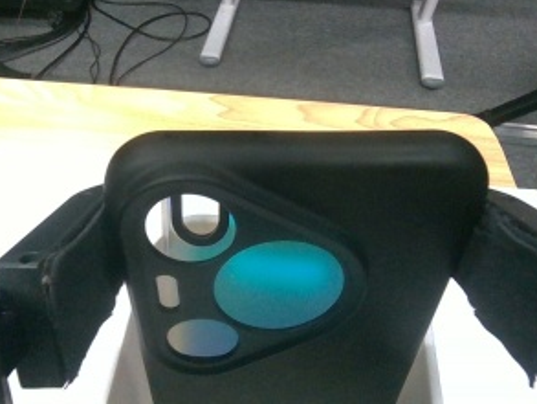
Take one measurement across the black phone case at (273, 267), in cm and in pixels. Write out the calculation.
Real size ~ 7.2 cm
Edges: (123, 268), (455, 266)
Size in pixels = sqrt((455 - 123)**2 + (268 - 266)**2) = 332 px
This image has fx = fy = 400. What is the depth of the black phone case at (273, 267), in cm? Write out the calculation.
Distance from the camera = focal length * real size / size in pixels = 400 * 7.2 / 332 = 8.7 cm
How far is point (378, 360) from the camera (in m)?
0.10
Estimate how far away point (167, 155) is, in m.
0.08
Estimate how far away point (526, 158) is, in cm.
114.9
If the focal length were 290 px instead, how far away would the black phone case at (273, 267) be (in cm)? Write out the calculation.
Distance from the camera = focal length * real size / size in pixels = 290 * 7.2 / 332 = 6.3 cm
